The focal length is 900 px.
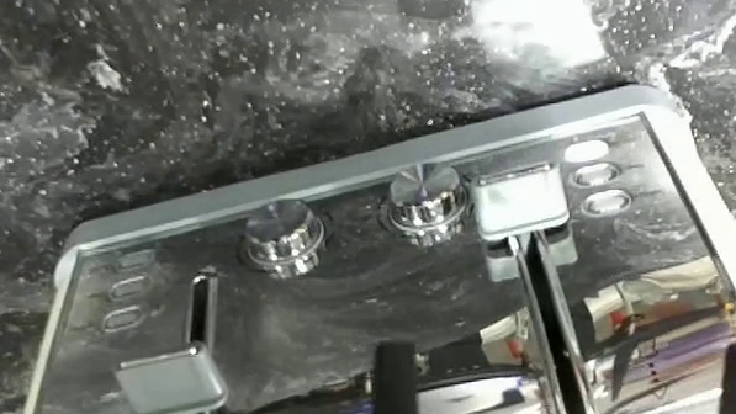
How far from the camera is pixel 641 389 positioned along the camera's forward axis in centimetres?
27.6

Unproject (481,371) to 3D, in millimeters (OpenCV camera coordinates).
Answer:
(37, 54, 290)

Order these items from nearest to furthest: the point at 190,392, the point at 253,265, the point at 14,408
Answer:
the point at 190,392 → the point at 253,265 → the point at 14,408

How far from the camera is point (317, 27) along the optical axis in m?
0.36

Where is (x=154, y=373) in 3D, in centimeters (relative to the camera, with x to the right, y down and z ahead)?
(-6.5, 5.1, 27.5)

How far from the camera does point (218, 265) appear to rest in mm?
345

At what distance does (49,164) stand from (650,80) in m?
0.25

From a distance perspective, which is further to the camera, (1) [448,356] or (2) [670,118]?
(2) [670,118]

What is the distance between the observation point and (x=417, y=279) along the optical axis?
0.32 metres

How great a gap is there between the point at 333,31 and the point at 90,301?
140mm

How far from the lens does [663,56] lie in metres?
0.38

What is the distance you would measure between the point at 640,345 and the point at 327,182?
144mm

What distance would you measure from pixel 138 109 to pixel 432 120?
12.0cm

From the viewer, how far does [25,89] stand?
36.8cm

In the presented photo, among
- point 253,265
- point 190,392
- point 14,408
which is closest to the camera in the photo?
point 190,392

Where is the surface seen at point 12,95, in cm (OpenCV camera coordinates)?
(-14.0, -4.3, 36.9)

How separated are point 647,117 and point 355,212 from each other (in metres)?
0.12

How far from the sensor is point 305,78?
37.1cm

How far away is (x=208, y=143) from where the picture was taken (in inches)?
15.12

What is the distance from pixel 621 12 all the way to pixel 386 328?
163mm

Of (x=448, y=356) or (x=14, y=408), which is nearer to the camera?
(x=448, y=356)

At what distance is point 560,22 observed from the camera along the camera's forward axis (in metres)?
0.37

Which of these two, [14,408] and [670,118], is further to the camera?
[14,408]
